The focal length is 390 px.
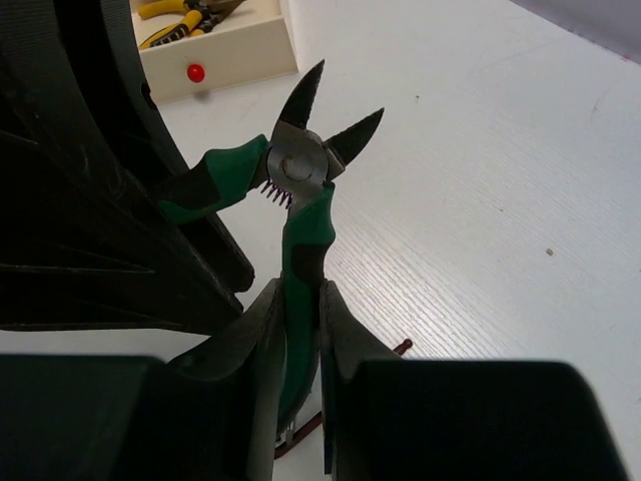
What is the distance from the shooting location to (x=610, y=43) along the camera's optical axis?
1.352 ft

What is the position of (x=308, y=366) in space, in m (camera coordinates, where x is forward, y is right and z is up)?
(0.140, -0.004, -0.043)

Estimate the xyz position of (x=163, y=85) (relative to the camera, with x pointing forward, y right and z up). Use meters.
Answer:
(0.454, -0.183, 0.188)

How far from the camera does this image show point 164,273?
0.12 m

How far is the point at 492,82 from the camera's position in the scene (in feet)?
1.36

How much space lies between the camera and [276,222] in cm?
40.0

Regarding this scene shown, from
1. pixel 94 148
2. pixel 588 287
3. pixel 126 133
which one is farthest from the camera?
pixel 588 287

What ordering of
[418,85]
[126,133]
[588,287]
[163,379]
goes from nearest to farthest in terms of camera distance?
[163,379] < [126,133] < [588,287] < [418,85]

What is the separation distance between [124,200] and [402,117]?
1.191 feet

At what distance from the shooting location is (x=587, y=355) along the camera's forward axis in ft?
1.03

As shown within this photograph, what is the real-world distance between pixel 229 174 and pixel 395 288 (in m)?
0.27

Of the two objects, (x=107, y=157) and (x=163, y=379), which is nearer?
(x=163, y=379)

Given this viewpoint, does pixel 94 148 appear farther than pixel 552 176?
No

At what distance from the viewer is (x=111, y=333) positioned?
15.26 inches

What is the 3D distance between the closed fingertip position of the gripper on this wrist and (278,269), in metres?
0.24

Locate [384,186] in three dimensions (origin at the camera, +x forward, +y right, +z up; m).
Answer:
(0.394, 0.064, 0.060)

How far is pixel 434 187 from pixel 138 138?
30.9cm

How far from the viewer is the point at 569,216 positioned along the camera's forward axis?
0.35m

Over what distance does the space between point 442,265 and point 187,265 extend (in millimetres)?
281

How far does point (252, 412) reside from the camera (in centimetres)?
7.2

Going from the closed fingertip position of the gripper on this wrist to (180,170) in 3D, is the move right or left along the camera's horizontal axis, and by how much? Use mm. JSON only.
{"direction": "left", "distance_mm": 44}

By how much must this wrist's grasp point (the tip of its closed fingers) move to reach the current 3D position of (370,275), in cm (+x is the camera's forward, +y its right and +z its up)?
(21.7, 5.2, -1.0)

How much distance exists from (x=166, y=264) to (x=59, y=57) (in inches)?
2.34

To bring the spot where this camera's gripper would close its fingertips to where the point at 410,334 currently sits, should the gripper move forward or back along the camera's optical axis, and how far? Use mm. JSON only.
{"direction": "forward", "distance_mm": 193}

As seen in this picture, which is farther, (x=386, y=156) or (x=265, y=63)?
(x=265, y=63)

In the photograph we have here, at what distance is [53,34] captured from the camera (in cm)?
9.0

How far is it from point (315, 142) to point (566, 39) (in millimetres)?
446
